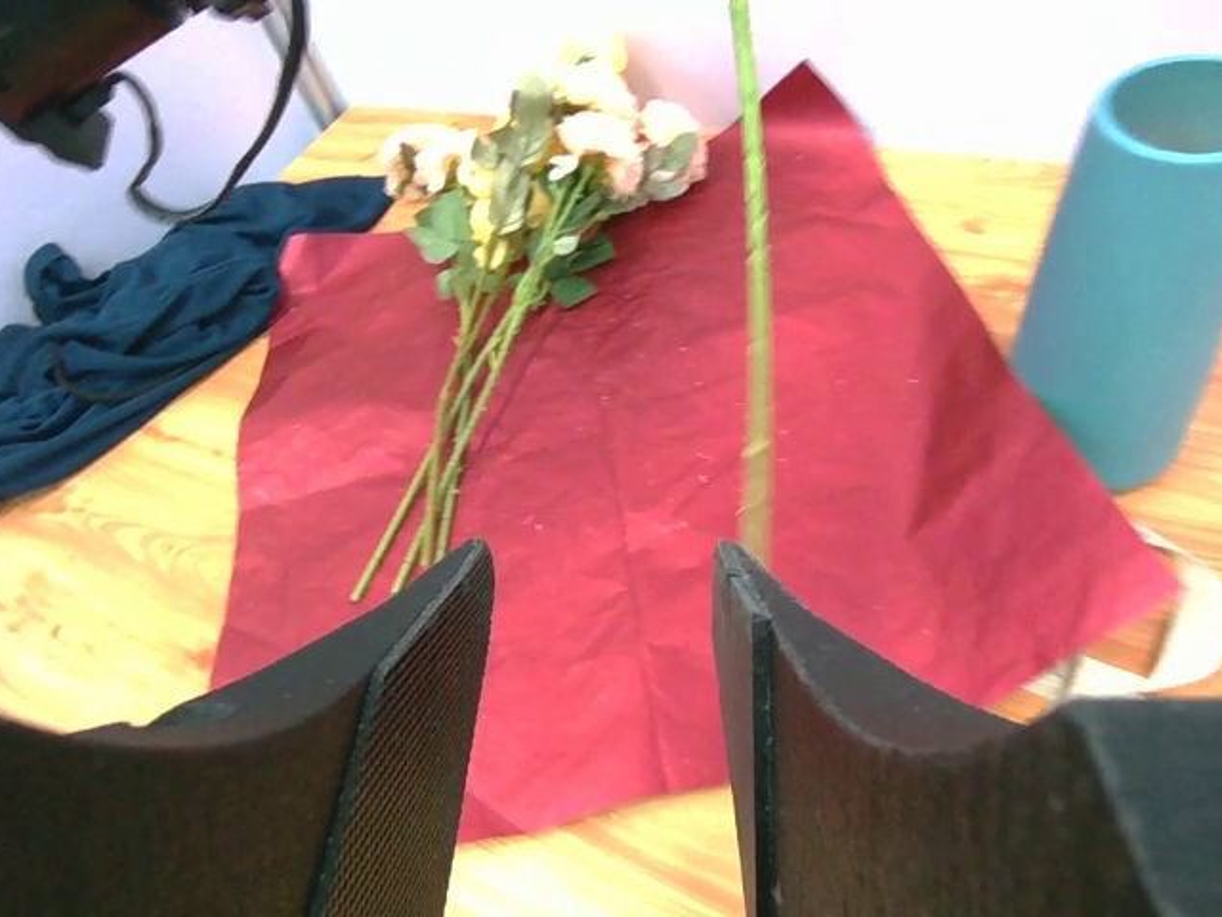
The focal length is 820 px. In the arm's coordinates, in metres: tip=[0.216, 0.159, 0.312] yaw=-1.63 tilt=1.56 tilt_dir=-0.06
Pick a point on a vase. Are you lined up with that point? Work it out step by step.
Vase: at (1180, 157)
Going straight down, the gripper lands at: (756, 908)
Gap right in the image ~ 0.196 m
Gap up in the image ~ 0.197 m
Image right, in the arm's axes = (cos(yaw), sin(yaw)) = (cos(-1.63), sin(-1.63)) = (-0.059, -0.998)
Image up, in the arm's axes = (-sin(yaw), cos(yaw)) = (0.998, -0.059)
Move = gap right * image right + gap up * image up = 0.196 * (-0.059, -0.998) + 0.197 * (0.998, -0.059) = (0.185, -0.207) m
New position = tip + move = (0.216, 0.159) + (0.185, -0.207) = (0.401, -0.048) m
Length of the move = sqrt(0.185**2 + (-0.207)**2) = 0.278 m
Lined up (within 0.02 m)? 0.278 >= 0.02, so no
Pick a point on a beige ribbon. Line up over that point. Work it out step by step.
Beige ribbon: at (1198, 644)
Going straight down, the gripper lands at: (756, 908)
Gap right in the image ~ 0.221 m
Gap up in the image ~ 0.099 m
Image right, in the arm's axes = (cos(yaw), sin(yaw)) = (cos(-1.63), sin(-1.63)) = (-0.059, -0.998)
Image up, in the arm's axes = (-sin(yaw), cos(yaw)) = (0.998, -0.059)
Move = gap right * image right + gap up * image up = 0.221 * (-0.059, -0.998) + 0.099 * (0.998, -0.059) = (0.086, -0.226) m
New position = tip + move = (0.216, 0.159) + (0.086, -0.226) = (0.302, -0.067) m
Length of the move = sqrt(0.086**2 + (-0.226)**2) = 0.242 m
Lined up already (within 0.02 m)? 0.242 >= 0.02, so no
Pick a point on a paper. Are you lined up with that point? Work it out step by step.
Paper: at (955, 545)
Going straight down, the gripper lands at: (756, 908)
Gap right in the image ~ 0.124 m
Gap up in the image ~ 0.164 m
Image right, in the arm's axes = (cos(yaw), sin(yaw)) = (cos(-1.63), sin(-1.63)) = (-0.059, -0.998)
Image up, in the arm's axes = (-sin(yaw), cos(yaw)) = (0.998, -0.059)
Move = gap right * image right + gap up * image up = 0.124 * (-0.059, -0.998) + 0.164 * (0.998, -0.059) = (0.156, -0.133) m
New position = tip + move = (0.216, 0.159) + (0.156, -0.133) = (0.372, 0.026) m
Length of the move = sqrt(0.156**2 + (-0.133)**2) = 0.205 m
Lined up (within 0.02 m)? 0.205 >= 0.02, so no
